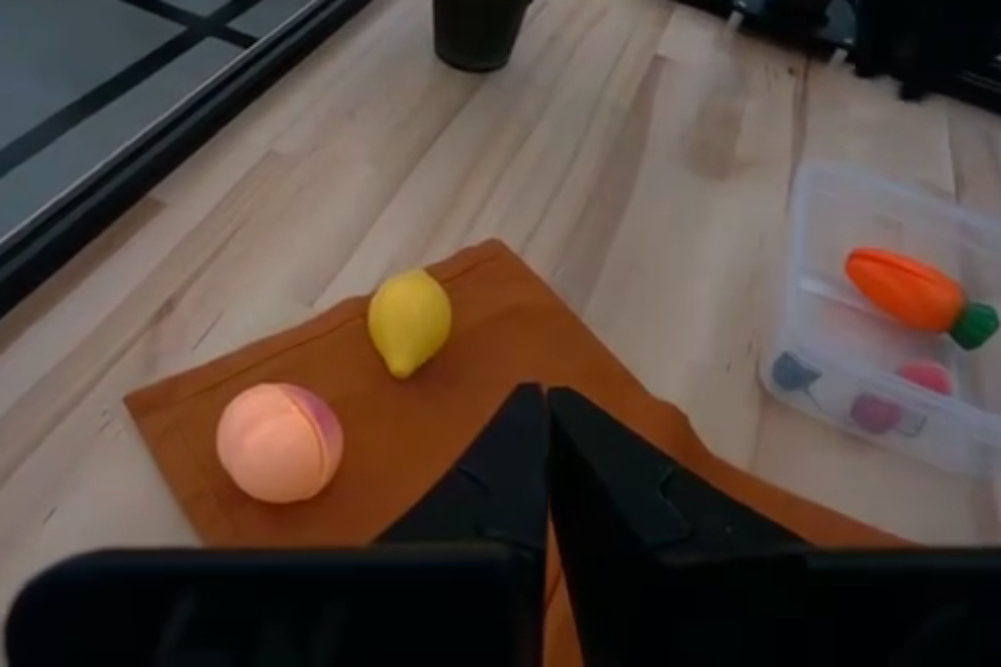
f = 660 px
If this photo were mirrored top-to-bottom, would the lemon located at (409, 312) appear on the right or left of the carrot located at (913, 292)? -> Left
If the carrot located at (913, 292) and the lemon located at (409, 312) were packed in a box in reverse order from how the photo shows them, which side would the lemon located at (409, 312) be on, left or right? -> Right
